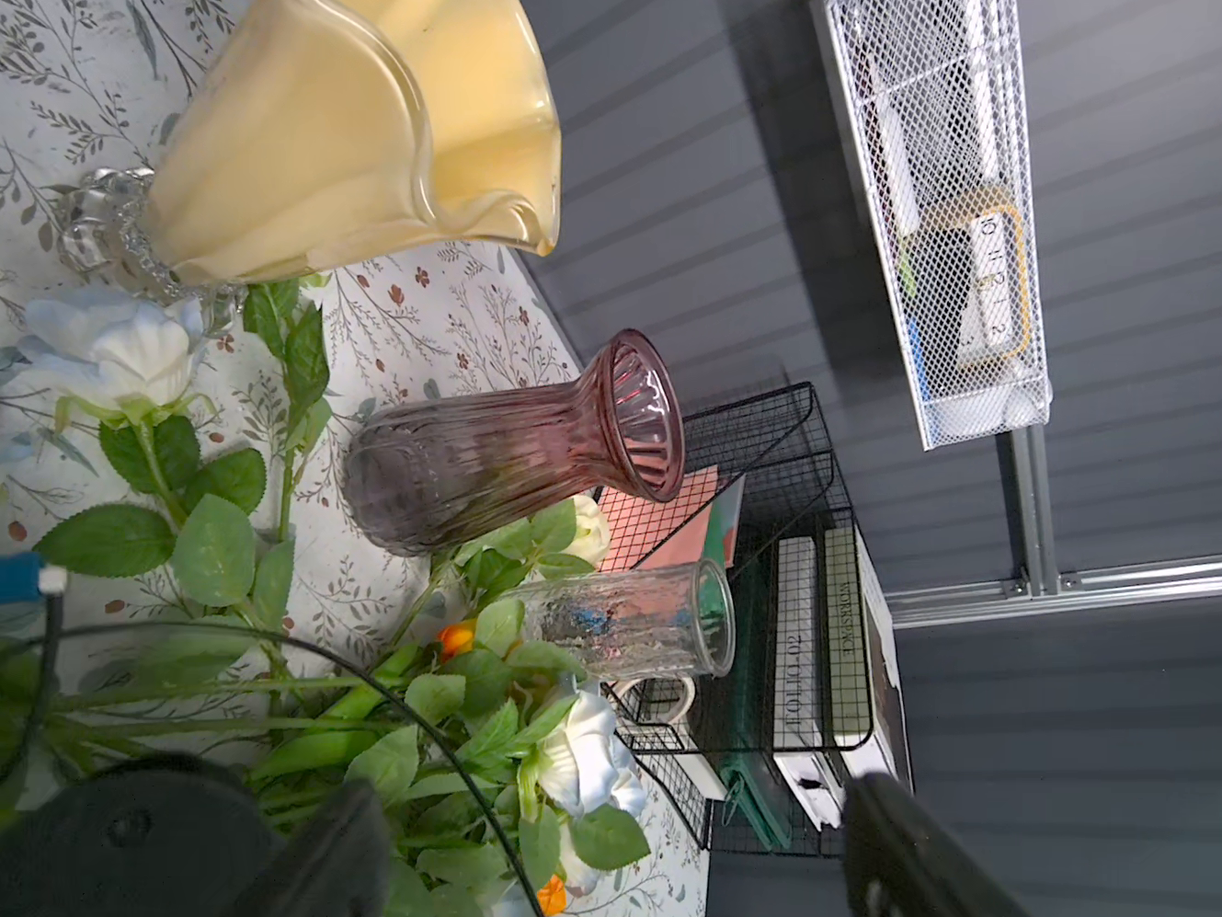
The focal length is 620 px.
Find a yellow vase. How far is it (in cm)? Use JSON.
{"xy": [368, 131], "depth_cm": 21.2}
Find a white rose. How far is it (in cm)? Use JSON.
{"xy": [117, 350], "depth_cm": 26.7}
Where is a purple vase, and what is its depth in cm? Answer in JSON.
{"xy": [460, 465], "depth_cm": 38.3}
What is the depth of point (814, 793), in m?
0.655
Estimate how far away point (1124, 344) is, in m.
0.615
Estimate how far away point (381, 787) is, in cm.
33.2
